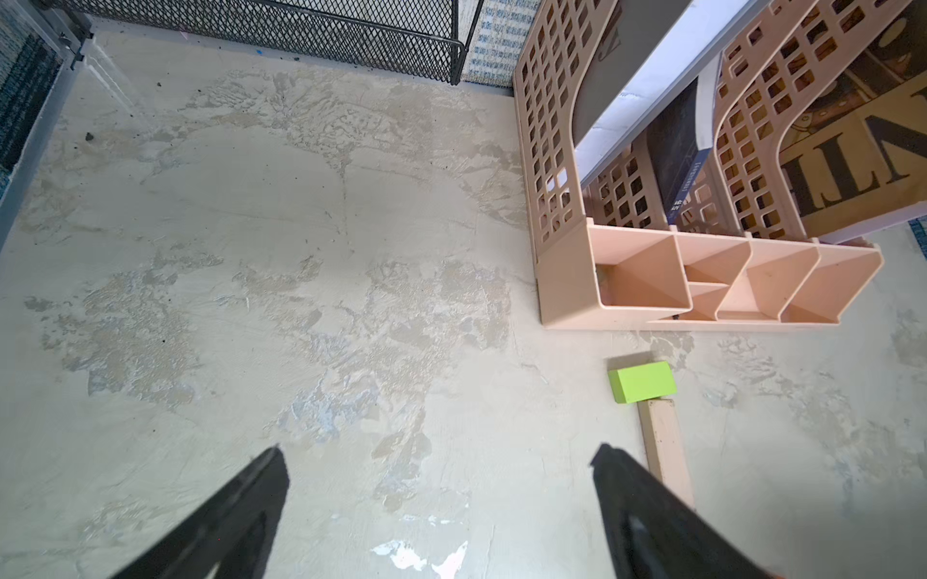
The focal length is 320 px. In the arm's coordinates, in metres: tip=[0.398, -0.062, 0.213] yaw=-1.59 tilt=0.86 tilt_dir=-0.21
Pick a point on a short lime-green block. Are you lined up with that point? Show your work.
Short lime-green block: pixel (639, 382)
Where the gripper would land if lowered vertically: (402, 435)
Gap right in the image ~ 0.223 m
Gap up in the image ~ 0.040 m
Image right, in the arm's axes = (cos(yaw), sin(yaw)) = (cos(-1.59), sin(-1.59)) = (-0.019, -1.000)
Image up, in the arm's axes = (-sin(yaw), cos(yaw)) = (1.000, -0.019)
Move = gap right * image right + gap up * image up = 0.223 * (-0.019, -1.000) + 0.040 * (1.000, -0.019) = (0.036, -0.224) m
Goal = tip + move = (0.398, -0.062) + (0.036, -0.224) = (0.434, -0.286) m
Distance to move = sqrt(0.036**2 + (-0.224)**2) = 0.227 m
Lined up (within 0.02 m)? 0.227 >= 0.02, so no
